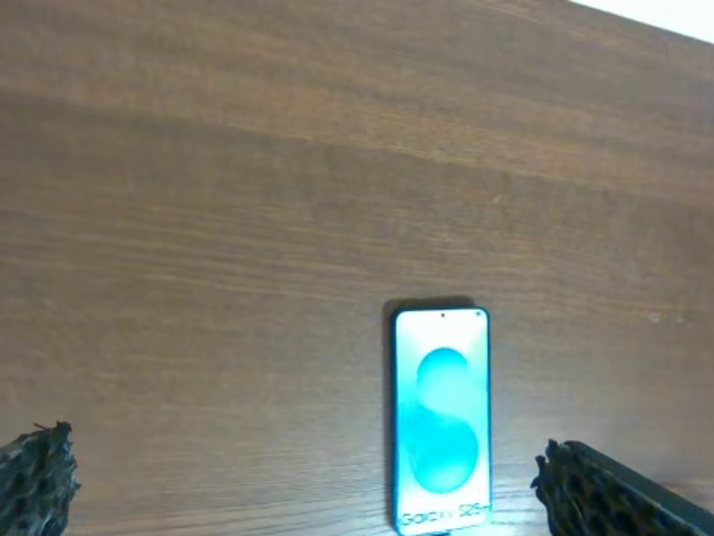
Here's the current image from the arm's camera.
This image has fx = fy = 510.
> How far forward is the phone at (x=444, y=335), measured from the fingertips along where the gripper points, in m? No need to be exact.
0.23 metres.
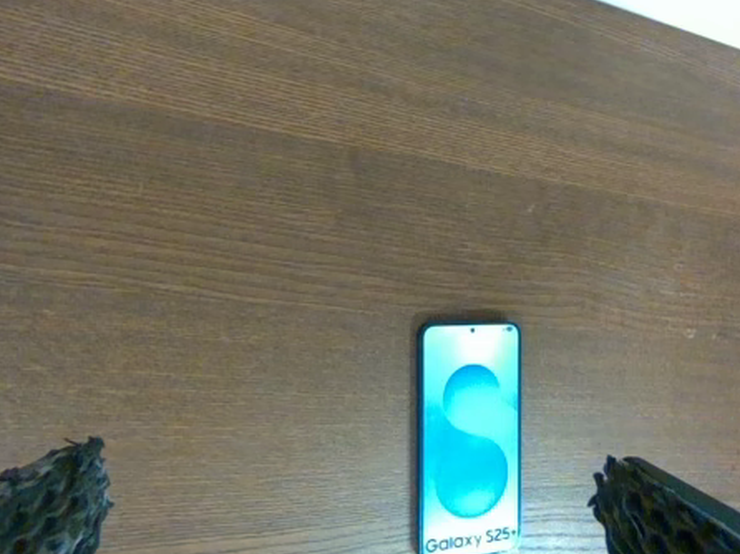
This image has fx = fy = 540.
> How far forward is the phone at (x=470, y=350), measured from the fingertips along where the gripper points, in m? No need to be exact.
0.23 metres.
